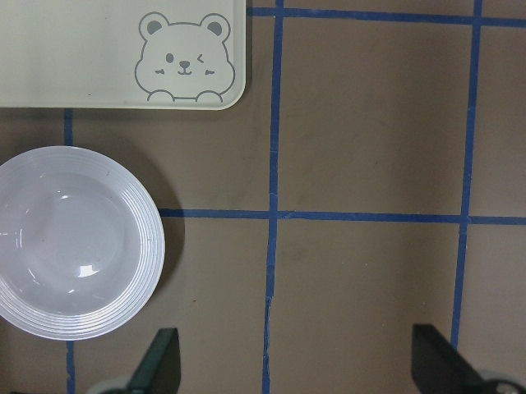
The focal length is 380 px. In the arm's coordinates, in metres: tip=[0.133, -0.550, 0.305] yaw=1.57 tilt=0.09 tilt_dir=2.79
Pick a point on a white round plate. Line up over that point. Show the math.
White round plate: pixel (83, 235)
Going straight down, the gripper lands at: (267, 238)
Offset right in the picture ≈ -0.221 m
Offset up in the picture ≈ 0.010 m
Picture right, in the arm's axes = (cos(yaw), sin(yaw)) = (cos(1.57), sin(1.57)) = (0.001, 1.000)
Picture up, in the arm's axes = (-sin(yaw), cos(yaw)) = (-1.000, 0.001)
Move = offset right · picture right + offset up · picture up = -0.221 · (0.001, 1.000) + 0.010 · (-1.000, 0.001) = (-0.010, -0.221) m
New position = tip + move = (0.133, -0.550) + (-0.010, -0.221) = (0.123, -0.771) m
Distance to move = √((-0.010)² + (-0.221)²) = 0.221 m
Lined up to begin with (within 0.02 m)? 0.221 ≥ 0.02, so no
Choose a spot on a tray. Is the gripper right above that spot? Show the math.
Tray: pixel (94, 53)
Going straight down, the gripper lands at: (267, 238)
Offset right in the picture ≈ -0.196 m
Offset up in the picture ≈ 0.222 m
Picture right, in the arm's axes = (cos(yaw), sin(yaw)) = (cos(1.57), sin(1.57)) = (0.001, 1.000)
Picture up, in the arm's axes = (-sin(yaw), cos(yaw)) = (-1.000, 0.001)
Move = offset right · picture right + offset up · picture up = -0.196 · (0.001, 1.000) + 0.222 · (-1.000, 0.001) = (-0.222, -0.196) m
New position = tip + move = (0.133, -0.550) + (-0.222, -0.196) = (-0.089, -0.746) m
Distance to move = √((-0.222)² + (-0.196)²) = 0.296 m
Lined up (within 0.02 m)? 0.296 ≥ 0.02, so no
